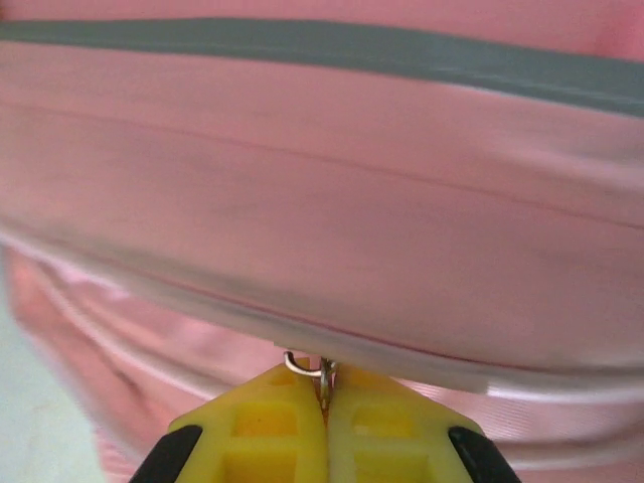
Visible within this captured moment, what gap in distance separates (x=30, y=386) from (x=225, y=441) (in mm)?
262

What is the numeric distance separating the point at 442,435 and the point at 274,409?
2.9 cm

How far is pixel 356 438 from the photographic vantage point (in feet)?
0.202

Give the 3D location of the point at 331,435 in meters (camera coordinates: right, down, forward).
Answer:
(0.002, 0.030, 0.062)

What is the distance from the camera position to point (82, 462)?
234 millimetres

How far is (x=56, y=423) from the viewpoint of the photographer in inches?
9.50

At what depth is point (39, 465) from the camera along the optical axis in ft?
0.796

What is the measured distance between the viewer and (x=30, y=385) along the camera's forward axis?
24.9cm

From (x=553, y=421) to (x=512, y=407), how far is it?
12 mm

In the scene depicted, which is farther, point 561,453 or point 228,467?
point 561,453

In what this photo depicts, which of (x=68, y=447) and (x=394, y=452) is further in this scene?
(x=68, y=447)

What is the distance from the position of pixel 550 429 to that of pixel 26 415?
292 mm

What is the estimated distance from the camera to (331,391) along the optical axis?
0.076 m

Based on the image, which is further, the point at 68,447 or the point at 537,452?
the point at 68,447

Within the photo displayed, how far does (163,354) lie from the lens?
0.159 metres

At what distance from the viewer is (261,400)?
7.2cm

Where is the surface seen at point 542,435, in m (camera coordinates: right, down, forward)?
(0.068, 0.059, 0.119)
